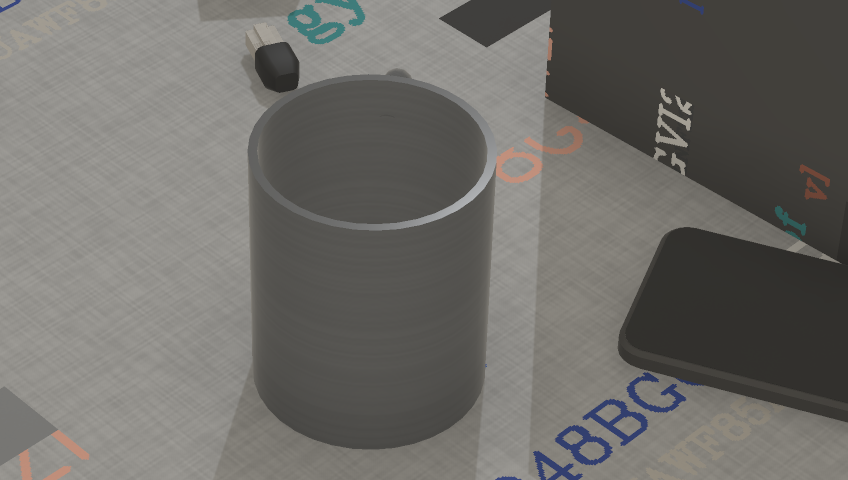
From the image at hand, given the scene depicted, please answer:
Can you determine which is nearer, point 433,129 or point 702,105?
point 433,129

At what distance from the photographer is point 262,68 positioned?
1002mm

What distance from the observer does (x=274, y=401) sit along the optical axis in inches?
34.29

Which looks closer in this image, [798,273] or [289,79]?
[798,273]

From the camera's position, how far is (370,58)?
1.025 meters

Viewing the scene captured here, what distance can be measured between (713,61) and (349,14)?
0.570ft

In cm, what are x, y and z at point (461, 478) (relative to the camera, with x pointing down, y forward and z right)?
(7.6, 85.5, 1.2)

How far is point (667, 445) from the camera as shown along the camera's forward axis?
86.9cm

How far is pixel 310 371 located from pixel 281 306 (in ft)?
0.079

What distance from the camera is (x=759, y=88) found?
36.42 inches

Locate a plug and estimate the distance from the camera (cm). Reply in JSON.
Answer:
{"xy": [273, 58], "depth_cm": 100.1}

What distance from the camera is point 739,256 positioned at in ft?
3.048

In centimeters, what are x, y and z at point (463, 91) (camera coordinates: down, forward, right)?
(-5.6, 101.0, 1.5)

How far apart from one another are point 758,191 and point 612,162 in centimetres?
5.9

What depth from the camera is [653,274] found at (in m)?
0.921

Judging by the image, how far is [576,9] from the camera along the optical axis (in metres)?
0.971

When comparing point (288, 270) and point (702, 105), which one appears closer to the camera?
point (288, 270)

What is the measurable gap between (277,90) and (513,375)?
0.562 feet
